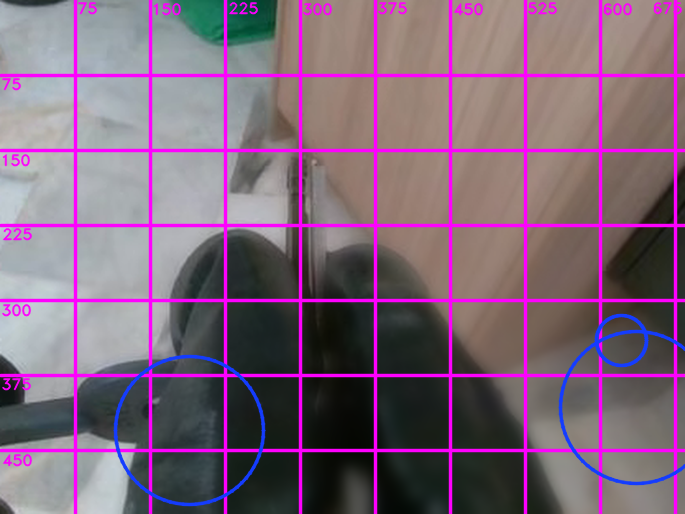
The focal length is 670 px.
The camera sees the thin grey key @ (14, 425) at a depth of 117mm.
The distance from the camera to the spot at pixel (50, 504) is 789mm.
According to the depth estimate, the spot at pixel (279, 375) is 62mm from the camera.
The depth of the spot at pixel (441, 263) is 853mm.
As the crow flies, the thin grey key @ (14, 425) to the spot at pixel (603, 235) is 725mm.
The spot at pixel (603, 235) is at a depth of 753mm.
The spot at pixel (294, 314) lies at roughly 70mm from the camera.
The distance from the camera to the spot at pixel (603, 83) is 536mm.
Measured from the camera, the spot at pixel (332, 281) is 87mm away.
